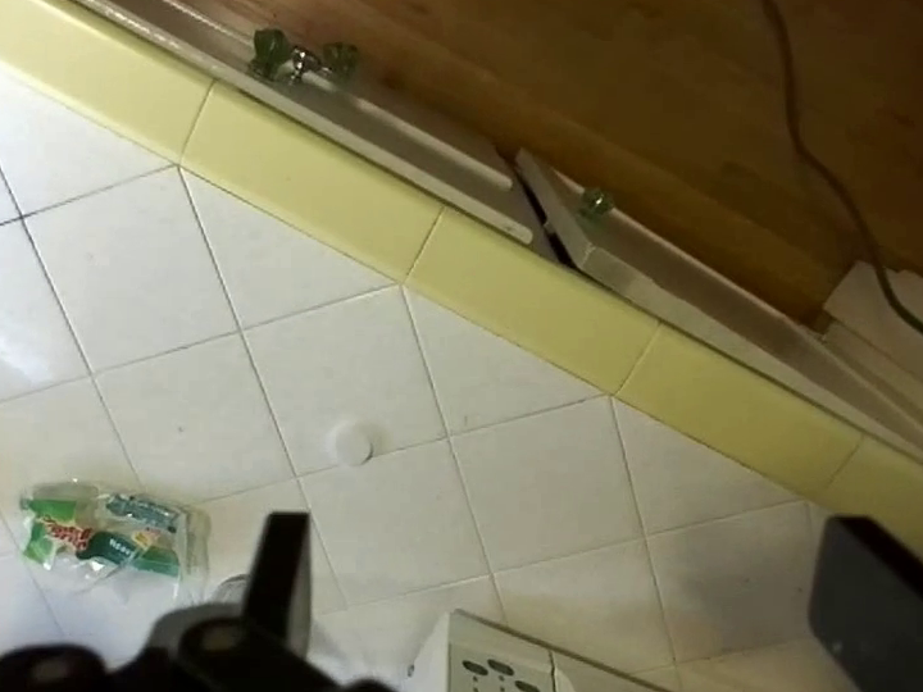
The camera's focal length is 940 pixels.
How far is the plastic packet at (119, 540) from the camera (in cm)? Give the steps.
Real size: about 12.6 cm
Edges: (23, 528), (204, 552)
Size in pixels = sqrt((204 - 23)^2 + (552 - 528)^2) = 183 px
Depth = focal length * real size / size in pixels = 940 * 12.6 / 183 = 64.7 cm
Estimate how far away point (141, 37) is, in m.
0.555
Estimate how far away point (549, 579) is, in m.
0.673
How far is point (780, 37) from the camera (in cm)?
133.1
